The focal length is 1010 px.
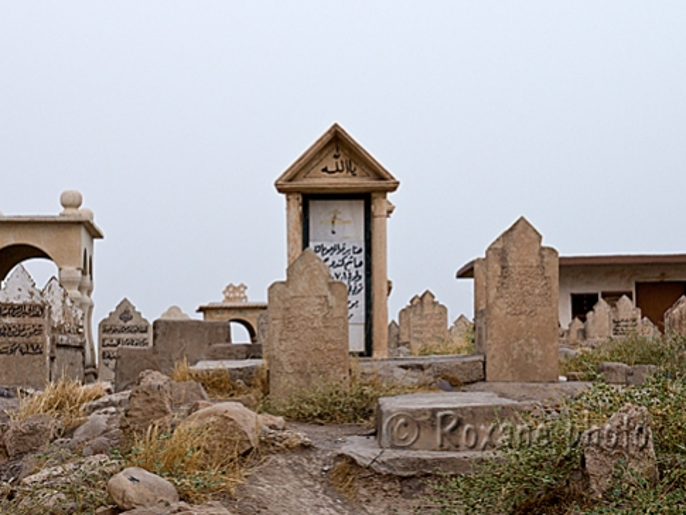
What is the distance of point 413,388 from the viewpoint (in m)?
11.0

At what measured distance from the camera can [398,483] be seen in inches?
279

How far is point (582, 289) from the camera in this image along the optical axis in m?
31.2

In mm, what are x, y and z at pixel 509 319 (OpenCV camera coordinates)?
(1896, 699, 11490)

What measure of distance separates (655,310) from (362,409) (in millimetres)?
22762

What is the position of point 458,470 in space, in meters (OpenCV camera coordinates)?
(0.81, 1.49, 7.09)

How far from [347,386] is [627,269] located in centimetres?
2268

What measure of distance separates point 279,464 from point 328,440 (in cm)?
122

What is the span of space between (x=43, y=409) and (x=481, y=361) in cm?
498

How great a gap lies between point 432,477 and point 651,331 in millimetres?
13857

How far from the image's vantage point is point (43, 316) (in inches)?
641

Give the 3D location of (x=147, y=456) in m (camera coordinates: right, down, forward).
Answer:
(-1.19, 1.21, 6.17)

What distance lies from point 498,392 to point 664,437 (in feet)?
17.5

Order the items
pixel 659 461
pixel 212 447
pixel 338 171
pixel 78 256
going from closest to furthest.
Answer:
pixel 659 461 → pixel 212 447 → pixel 338 171 → pixel 78 256

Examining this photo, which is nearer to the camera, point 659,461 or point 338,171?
point 659,461

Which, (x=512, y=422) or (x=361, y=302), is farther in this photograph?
(x=361, y=302)

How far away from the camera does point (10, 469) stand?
7.65 metres

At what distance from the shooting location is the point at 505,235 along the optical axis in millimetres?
11414

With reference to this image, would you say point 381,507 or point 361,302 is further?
point 361,302

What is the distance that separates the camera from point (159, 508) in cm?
529

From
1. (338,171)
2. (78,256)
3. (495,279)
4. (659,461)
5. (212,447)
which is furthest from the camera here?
(78,256)

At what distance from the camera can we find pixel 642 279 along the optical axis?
30.8 metres

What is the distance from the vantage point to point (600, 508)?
16.7 feet
